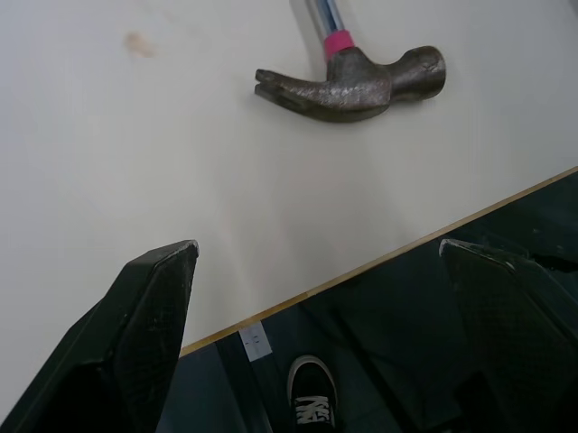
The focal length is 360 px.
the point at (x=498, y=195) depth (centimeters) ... 18.2
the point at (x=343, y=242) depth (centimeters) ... 17.6
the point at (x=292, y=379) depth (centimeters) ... 74.5
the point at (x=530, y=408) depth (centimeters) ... 6.7
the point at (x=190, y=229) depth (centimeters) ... 17.0
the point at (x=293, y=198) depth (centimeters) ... 17.5
